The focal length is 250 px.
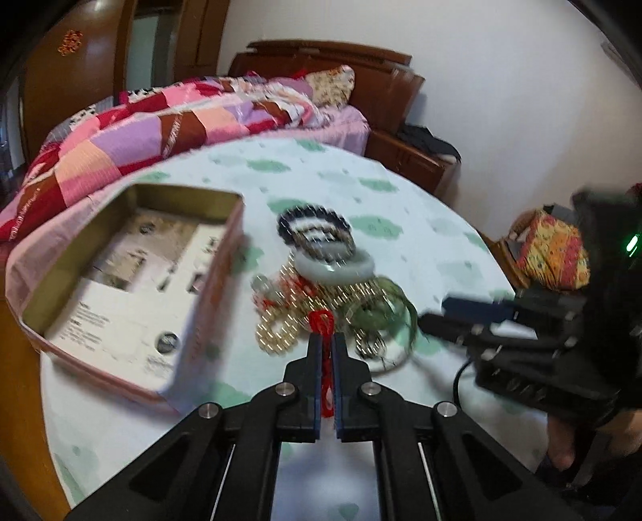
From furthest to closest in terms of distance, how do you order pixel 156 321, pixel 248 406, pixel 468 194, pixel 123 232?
pixel 468 194, pixel 123 232, pixel 156 321, pixel 248 406

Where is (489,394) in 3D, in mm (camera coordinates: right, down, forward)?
(146, 104, 163)

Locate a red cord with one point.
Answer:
(321,320)

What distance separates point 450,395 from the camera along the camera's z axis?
16.4 centimetres

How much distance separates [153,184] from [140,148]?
592mm

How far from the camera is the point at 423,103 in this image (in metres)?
1.297

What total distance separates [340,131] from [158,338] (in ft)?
4.459

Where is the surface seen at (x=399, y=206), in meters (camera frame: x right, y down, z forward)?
(0.115, -0.105, 0.353)

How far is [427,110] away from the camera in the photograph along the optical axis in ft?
4.311

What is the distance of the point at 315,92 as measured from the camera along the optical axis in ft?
4.180

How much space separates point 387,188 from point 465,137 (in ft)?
4.752

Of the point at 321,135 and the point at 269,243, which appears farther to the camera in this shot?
the point at 321,135

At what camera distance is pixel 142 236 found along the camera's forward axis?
0.209 m

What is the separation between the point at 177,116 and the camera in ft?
2.101

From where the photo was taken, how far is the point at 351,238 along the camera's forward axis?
0.245m

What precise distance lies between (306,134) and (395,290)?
1091 millimetres

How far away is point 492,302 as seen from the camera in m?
0.150

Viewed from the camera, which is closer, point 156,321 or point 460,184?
point 156,321
